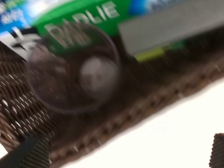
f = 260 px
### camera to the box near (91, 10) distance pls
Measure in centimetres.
22.7 centimeters.

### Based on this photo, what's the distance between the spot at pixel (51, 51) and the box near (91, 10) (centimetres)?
Around 5.8 centimeters, point to point.

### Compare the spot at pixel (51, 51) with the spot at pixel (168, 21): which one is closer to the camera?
The spot at pixel (168, 21).

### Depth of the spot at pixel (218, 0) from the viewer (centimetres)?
The depth is 20.8 centimeters.

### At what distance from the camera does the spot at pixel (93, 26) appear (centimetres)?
It's 24.5 centimeters away.

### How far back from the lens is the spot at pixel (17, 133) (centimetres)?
Estimated at 22.7 centimeters.

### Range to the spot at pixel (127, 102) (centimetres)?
Looks like 23.2 centimeters.

